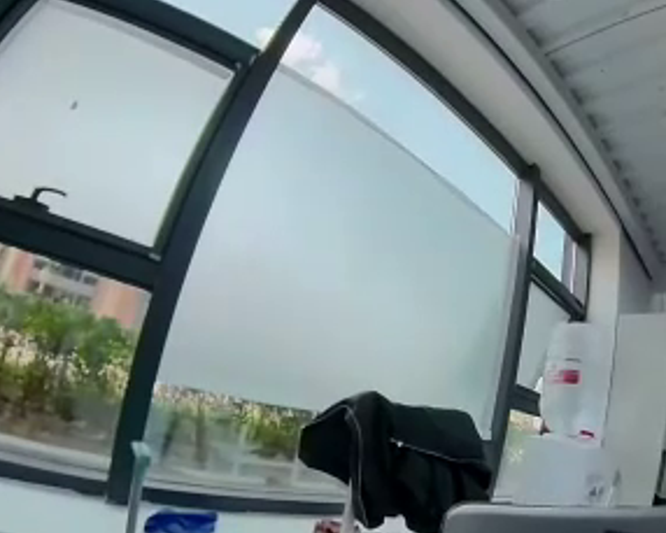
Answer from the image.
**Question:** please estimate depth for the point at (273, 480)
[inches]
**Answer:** The depth is 43.1 in.

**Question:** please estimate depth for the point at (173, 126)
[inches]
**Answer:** The depth is 45.4 in.

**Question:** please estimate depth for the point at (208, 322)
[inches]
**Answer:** The depth is 44.0 in.

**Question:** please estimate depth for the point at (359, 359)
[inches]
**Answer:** The depth is 53.5 in.

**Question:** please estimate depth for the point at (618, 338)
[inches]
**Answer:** The depth is 78.0 in.

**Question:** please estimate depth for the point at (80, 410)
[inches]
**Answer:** The depth is 34.7 in.

